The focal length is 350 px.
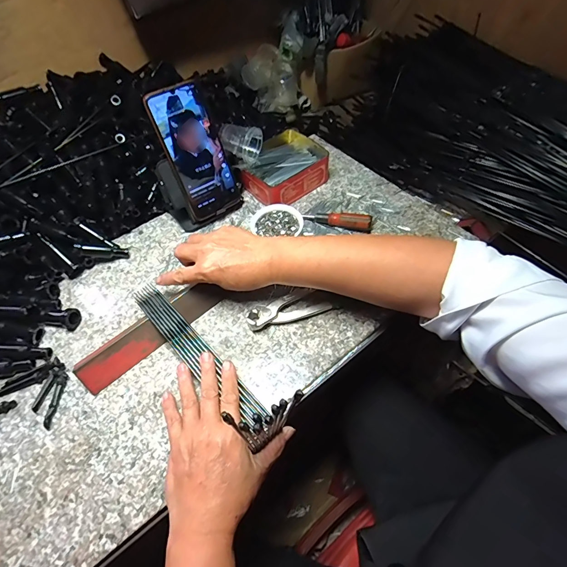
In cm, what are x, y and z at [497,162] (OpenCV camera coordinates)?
(32.1, -18.2, 53.0)

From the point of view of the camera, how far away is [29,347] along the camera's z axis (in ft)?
1.37

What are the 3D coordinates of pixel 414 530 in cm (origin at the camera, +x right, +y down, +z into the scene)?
(11.2, 21.1, 29.8)

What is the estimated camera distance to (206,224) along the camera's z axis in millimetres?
534

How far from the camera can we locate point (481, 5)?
63.0cm

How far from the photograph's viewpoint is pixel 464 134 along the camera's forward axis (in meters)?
0.55

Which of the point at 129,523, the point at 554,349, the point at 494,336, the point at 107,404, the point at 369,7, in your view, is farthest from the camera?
the point at 369,7

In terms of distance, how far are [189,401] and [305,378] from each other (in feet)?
0.41

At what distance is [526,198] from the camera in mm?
508

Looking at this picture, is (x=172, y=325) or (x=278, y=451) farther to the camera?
(x=172, y=325)

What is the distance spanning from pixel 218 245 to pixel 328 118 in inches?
17.75

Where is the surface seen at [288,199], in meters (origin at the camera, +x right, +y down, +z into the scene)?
(0.007, -0.131, 0.549)

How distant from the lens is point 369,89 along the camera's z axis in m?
0.65

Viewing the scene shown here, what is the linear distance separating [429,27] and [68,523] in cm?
89.3

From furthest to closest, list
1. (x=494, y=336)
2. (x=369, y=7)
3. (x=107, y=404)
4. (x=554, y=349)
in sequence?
(x=369, y=7), (x=107, y=404), (x=494, y=336), (x=554, y=349)

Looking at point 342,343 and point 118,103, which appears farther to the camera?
point 118,103

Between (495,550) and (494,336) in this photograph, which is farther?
(494,336)

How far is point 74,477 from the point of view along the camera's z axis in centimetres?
34.6

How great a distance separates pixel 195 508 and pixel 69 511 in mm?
132

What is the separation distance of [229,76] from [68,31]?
282 millimetres

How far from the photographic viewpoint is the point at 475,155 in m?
0.55

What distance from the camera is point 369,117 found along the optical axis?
0.65m

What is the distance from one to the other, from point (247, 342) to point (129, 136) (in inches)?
14.17
